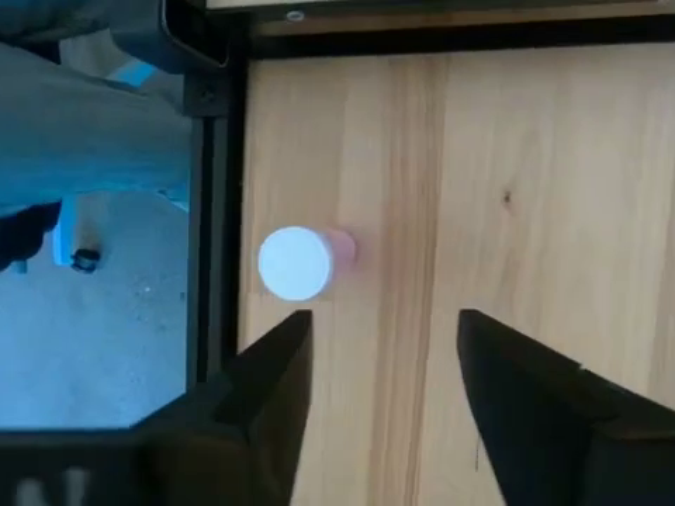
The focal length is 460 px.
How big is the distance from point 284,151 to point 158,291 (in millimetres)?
1053

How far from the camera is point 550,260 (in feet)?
0.632

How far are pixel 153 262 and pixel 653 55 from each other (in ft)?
3.804

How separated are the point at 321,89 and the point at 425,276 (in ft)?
0.328

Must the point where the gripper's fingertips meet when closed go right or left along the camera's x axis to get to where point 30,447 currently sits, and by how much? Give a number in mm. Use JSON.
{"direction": "left", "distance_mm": 38}

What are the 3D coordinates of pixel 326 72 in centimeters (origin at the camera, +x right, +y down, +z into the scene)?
(-0.5, -8.5, 21.2)

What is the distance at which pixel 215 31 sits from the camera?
7.39 inches

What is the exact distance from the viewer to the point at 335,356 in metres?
0.222

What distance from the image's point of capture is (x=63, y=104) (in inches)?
21.94

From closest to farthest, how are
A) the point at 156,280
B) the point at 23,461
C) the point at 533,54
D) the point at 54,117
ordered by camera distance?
the point at 23,461, the point at 533,54, the point at 54,117, the point at 156,280

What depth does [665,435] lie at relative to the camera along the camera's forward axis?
1.95 inches

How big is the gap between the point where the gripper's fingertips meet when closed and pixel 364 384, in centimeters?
11.9

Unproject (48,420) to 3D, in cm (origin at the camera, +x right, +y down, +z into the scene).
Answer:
(-79.9, 46.5, 127.8)

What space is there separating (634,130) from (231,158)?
180 millimetres

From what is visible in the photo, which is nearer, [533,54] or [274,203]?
[533,54]

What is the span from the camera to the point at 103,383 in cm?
122.9

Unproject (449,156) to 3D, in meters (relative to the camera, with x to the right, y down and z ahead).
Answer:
(0.050, -0.043, 0.200)

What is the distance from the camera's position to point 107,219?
119.8 centimetres

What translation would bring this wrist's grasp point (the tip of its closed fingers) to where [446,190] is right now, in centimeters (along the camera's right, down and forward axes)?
(3.4, -4.6, 9.3)

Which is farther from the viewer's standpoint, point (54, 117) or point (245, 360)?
point (54, 117)

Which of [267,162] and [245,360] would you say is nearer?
[245,360]

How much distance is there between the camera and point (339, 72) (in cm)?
21.0

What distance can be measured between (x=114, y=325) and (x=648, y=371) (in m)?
1.254

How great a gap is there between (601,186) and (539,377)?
0.144 meters

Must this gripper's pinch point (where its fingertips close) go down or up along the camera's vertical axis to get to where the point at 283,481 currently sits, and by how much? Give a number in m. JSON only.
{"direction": "down", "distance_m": 0.021}

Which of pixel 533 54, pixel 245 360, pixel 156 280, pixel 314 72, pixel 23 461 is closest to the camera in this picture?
pixel 23 461

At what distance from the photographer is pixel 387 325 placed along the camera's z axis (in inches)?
8.42
